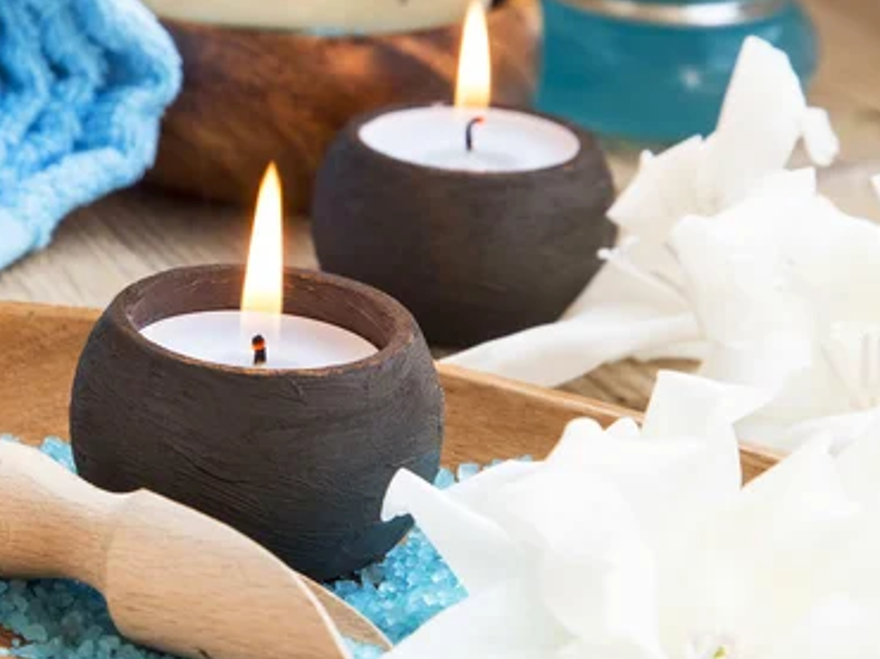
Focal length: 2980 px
Operator: Could you tell me how long the dark clay candle holder at 260,419 is in the real world in inches? Leave out the unit.
Robot: 2.4
Operator: Find the true width of the lit candle at 464,208. [inches] Leave out the unit.
Robot: 2.4
Operator: Next: the dark clay candle holder at 260,419 or the wooden bowl at 319,93, which is closer to the camera?
Robot: dark clay candle holder
Operator: What's the distance from my viewpoint to the glass jar with blue liquid at 660,8 in inches? Leave out the unit.
Robot: 29.6
Operator: Where along the depth axis is the white flower at 743,274, counting from the camera in inches? Leave out the unit.
Robot: 21.6
